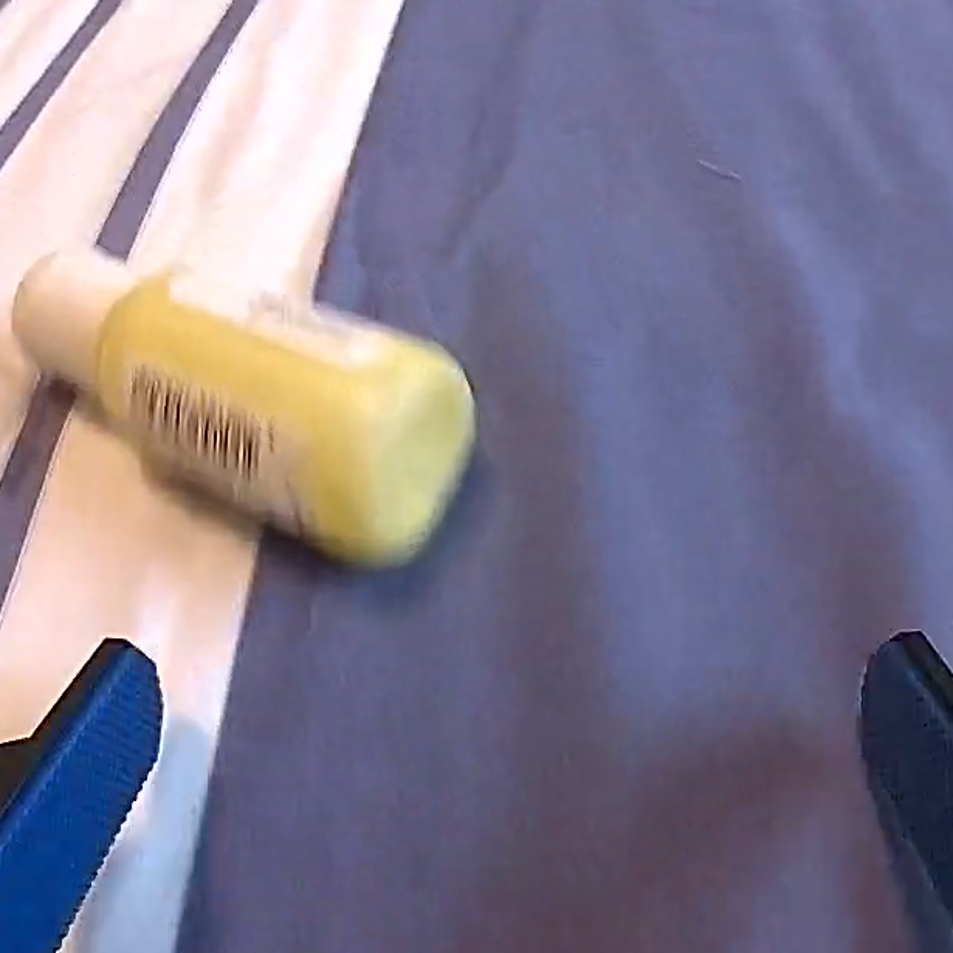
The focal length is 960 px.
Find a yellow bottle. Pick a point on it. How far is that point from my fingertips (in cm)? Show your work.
Where the fingertips would meet: at (511, 663), depth ≈ 12.9 cm
Yellow bottle: at (273, 433), depth ≈ 12.8 cm
Forward = object depth - fingertip depth = 12.8 - 12.9 = -0.1 cm
Right of the fingertips ≈ -3.2 cm
Down from the fingertips ≈ -3.2 cm
Distance = sqrt(forward^2 + right^2 + down^2) = sqrt((-0.1)^2 + (-3.2)^2 + (-3.2)^2) = 4.5 cm
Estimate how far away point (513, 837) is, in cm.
11.3
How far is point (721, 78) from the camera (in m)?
0.223
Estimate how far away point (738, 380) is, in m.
0.161
